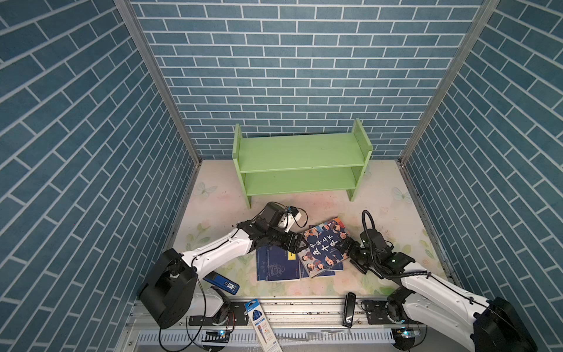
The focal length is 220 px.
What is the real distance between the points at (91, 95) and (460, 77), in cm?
127.7
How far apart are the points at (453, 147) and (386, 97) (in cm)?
35.4
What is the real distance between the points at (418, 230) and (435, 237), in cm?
10.1
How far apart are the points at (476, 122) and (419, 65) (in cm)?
31.4
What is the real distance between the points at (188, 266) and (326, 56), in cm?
85.4
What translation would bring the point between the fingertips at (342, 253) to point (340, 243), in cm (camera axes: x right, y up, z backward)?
-1.8, 5.1, 3.7
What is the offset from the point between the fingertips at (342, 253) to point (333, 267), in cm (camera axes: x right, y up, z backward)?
-4.3, -4.5, 3.6
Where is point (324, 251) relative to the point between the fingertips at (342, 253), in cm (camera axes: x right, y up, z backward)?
-7.4, 0.9, 1.0
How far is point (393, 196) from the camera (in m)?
1.105
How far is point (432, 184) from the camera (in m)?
1.030
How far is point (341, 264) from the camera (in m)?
0.846
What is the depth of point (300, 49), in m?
0.835
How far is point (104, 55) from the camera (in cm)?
66.4
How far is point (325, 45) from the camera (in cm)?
82.2
